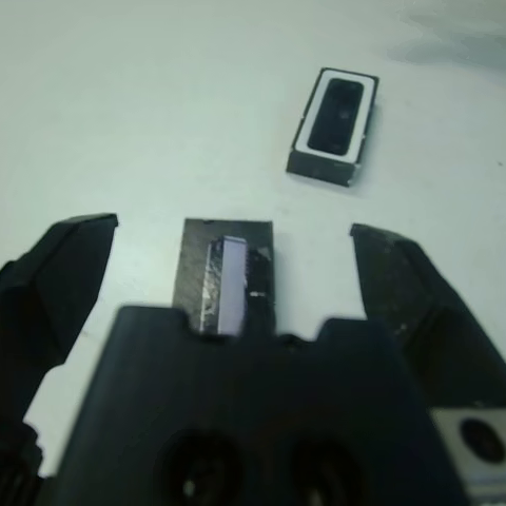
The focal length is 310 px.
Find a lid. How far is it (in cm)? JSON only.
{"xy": [228, 275], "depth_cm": 18.1}
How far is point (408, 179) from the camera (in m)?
0.25
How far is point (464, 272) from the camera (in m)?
0.21
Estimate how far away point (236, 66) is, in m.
0.33
